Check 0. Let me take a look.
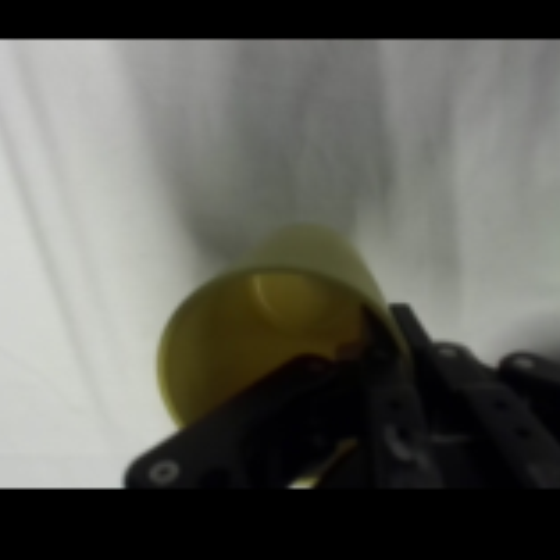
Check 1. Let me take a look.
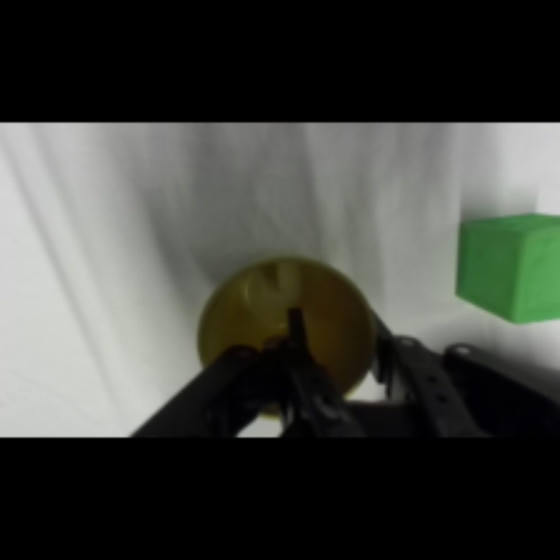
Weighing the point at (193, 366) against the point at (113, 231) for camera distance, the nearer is the point at (113, 231).
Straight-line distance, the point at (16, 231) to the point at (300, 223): 6.9 inches.
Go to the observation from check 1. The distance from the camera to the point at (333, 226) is 7.9 inches.
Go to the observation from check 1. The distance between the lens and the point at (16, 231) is 7.2 inches.
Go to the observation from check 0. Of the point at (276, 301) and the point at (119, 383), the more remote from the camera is the point at (119, 383).
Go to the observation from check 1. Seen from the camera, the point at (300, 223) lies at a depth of 7.8 inches.
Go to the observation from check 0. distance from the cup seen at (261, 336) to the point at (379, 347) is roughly 3.3 inches
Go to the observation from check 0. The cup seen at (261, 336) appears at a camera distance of 7.5 inches.
